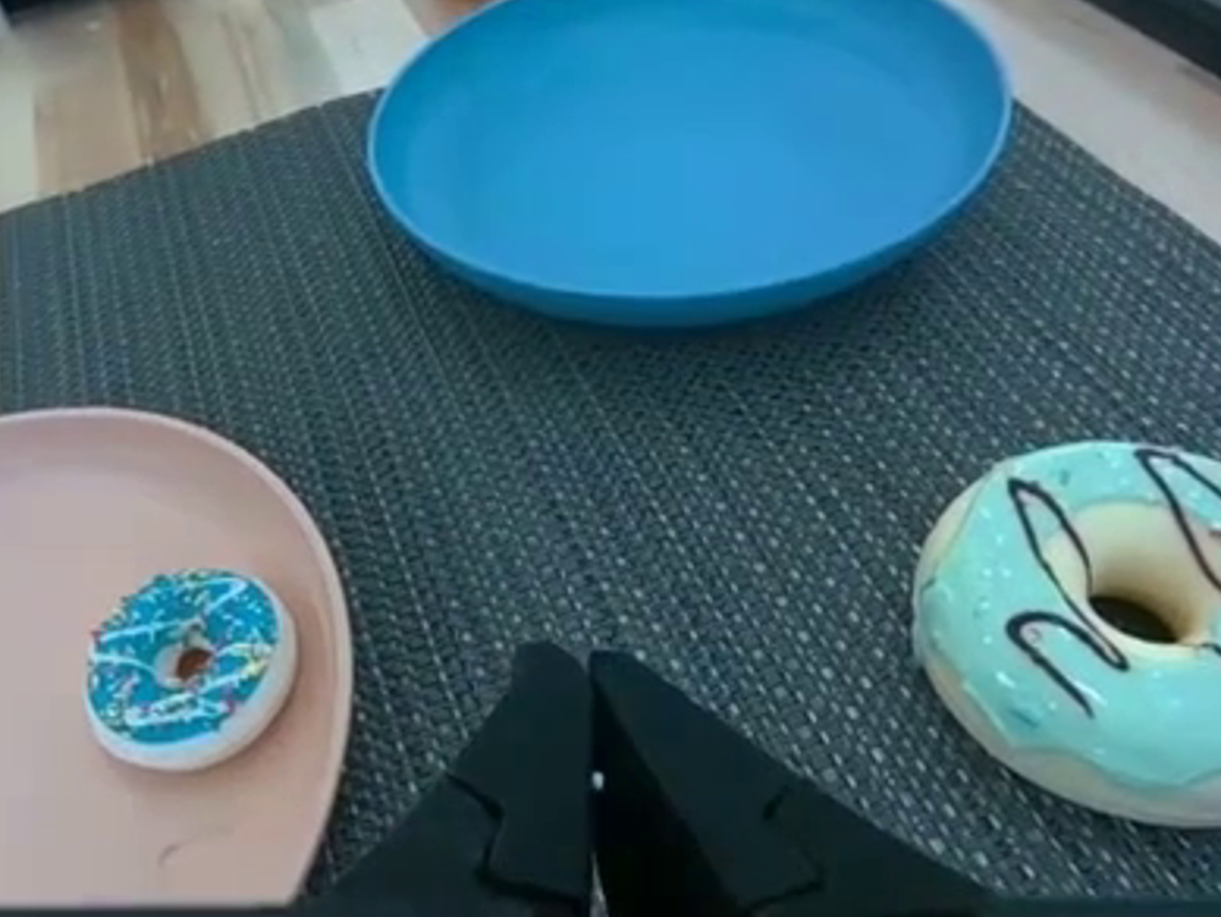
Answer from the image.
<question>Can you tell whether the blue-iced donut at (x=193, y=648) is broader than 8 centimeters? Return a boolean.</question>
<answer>False</answer>
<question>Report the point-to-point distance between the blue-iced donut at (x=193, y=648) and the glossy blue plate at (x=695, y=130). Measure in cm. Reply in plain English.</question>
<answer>Around 24.9 centimeters, point to point.</answer>
